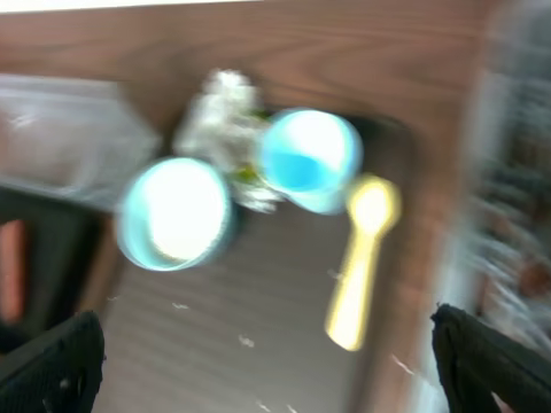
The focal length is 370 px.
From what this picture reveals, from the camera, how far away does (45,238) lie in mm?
477

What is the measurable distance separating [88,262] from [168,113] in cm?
21.3

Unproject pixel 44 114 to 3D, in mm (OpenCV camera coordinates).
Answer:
(-342, -137, 533)

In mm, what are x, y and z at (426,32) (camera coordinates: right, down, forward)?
(163, -189, 408)

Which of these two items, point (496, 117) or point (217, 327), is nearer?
point (496, 117)

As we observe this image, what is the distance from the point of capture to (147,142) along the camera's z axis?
0.451 metres

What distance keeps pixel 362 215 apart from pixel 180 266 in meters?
0.183

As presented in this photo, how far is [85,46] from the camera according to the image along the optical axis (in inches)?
23.09

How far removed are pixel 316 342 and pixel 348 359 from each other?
1.22 inches

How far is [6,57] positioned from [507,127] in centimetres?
78.7

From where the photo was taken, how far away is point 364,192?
1.185 feet

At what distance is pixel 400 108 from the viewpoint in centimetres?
38.8

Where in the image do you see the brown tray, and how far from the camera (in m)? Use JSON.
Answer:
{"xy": [276, 321], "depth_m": 0.354}

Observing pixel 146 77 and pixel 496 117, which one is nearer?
pixel 496 117

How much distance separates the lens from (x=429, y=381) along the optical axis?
0.994 ft

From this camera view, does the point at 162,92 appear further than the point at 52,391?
Yes

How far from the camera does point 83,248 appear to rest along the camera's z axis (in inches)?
17.04

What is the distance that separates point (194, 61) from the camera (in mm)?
500
